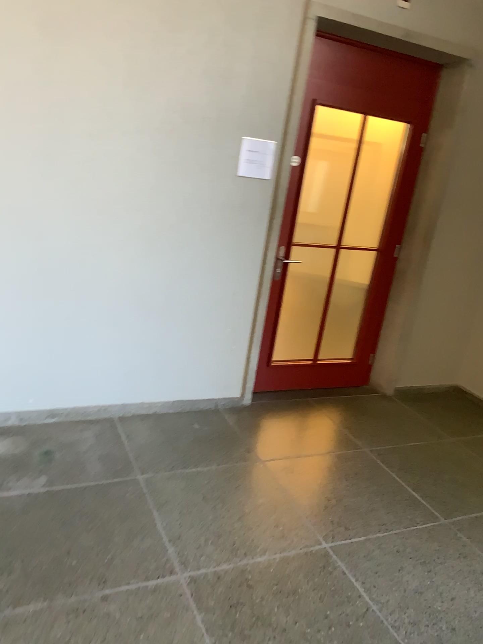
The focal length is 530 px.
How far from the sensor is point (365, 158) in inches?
142

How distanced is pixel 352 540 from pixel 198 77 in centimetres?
245

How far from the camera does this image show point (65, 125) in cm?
265

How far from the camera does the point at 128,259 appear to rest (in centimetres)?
301

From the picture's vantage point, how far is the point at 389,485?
2.94 metres

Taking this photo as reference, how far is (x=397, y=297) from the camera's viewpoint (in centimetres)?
396

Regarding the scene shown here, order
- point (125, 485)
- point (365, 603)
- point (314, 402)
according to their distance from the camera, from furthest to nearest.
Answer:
point (314, 402) → point (125, 485) → point (365, 603)

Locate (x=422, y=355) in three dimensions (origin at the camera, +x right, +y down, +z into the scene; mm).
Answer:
(1445, 316, 4242)

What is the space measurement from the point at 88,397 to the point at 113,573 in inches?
50.4

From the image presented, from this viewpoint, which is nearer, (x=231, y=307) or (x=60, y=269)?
(x=60, y=269)

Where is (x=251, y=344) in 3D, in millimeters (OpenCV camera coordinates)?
(72, 196, 3523)

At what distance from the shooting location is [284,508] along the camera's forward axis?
8.61 ft

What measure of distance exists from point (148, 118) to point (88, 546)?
208 cm

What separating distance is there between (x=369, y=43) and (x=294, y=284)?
5.13 feet

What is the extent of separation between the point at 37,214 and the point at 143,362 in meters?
1.06

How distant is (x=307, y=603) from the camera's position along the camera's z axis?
2.08 metres

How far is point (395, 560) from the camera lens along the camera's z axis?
93.4 inches

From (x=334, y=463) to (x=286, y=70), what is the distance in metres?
2.26

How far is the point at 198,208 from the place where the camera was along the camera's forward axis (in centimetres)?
308

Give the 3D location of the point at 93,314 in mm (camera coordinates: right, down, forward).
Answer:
(-836, -3, 3029)

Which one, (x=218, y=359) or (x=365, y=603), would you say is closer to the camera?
(x=365, y=603)

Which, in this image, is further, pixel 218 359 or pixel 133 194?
pixel 218 359

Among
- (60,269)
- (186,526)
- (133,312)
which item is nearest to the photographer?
(186,526)
